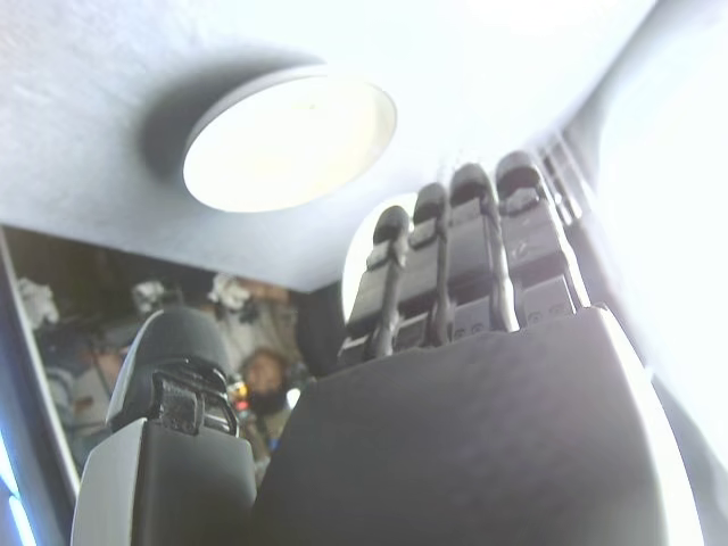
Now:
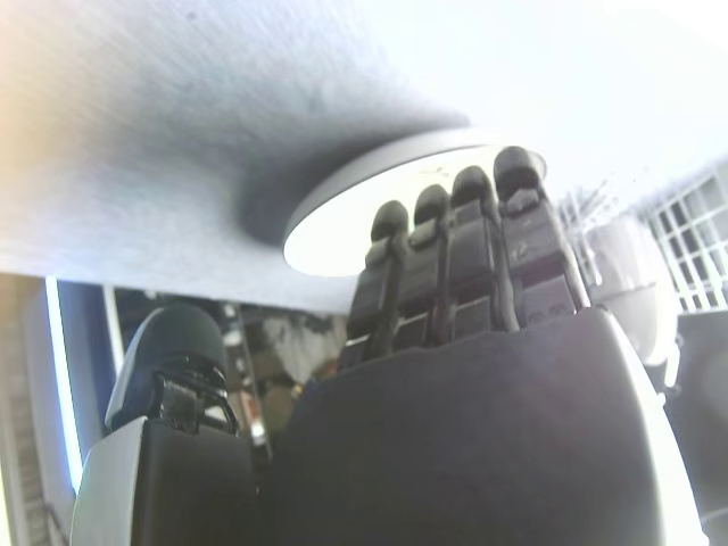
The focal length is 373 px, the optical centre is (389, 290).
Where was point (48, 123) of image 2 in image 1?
out of view
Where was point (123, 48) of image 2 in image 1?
out of view
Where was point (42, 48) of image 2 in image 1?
out of view
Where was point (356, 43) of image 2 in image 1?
out of view
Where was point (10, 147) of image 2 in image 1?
out of view
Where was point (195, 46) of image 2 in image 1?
out of view
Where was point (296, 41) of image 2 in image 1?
out of view
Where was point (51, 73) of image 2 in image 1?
out of view
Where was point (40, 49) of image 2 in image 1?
out of view
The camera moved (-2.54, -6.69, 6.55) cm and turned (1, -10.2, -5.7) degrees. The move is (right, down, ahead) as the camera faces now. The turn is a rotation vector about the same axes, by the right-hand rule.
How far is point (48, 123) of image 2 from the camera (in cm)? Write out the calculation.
In image 1: out of view, so can't triangulate
Depth by eye ≈ 13.3 cm
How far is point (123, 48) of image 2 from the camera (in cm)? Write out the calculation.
In image 1: out of view, so can't triangulate
Depth by eye ≈ 11.7 cm
